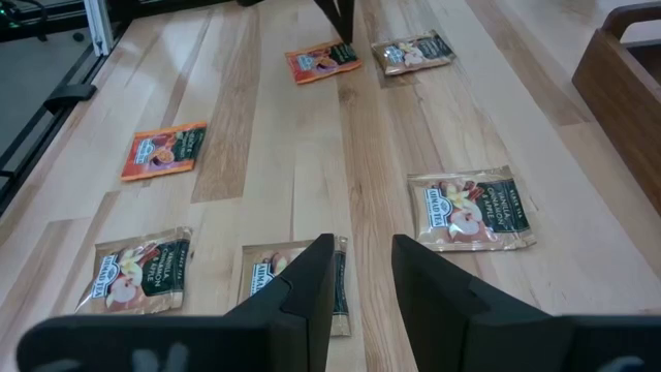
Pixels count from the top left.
Input: Is the wooden tray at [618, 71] left or right of the robot hand? Answer in JSON.
Output: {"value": "right"}
Input: camera image wise should i go up or down to be aiming at the wooden tray
Answer in JSON.
Output: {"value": "up"}
Input: In the wrist cam, what up/down offset separates the end effector's pointing axis from the red packet at [328, 58] in cm? Answer in JSON. Count up as positive.
Output: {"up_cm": 6.0}
Input: How far to the left or right of where the gripper is pointing is the red packet at [328, 58] in cm? Answer in JSON. Positive means left.
Output: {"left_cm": 1.4}
Input: How far ahead of the fingertips, along the gripper's axis, is the red packet at [328, 58] in cm? Answer in JSON.
Output: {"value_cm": 31.6}
